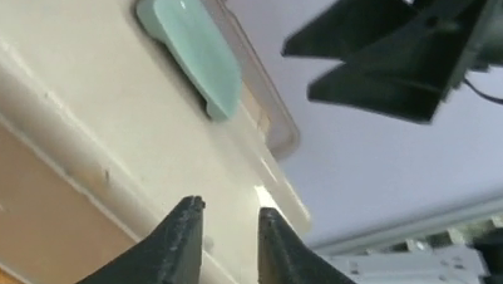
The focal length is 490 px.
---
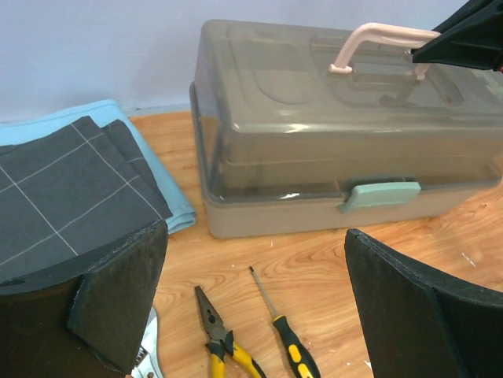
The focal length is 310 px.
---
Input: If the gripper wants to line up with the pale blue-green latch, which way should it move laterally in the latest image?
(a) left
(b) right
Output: b
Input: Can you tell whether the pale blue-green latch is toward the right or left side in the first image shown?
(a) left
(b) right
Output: a
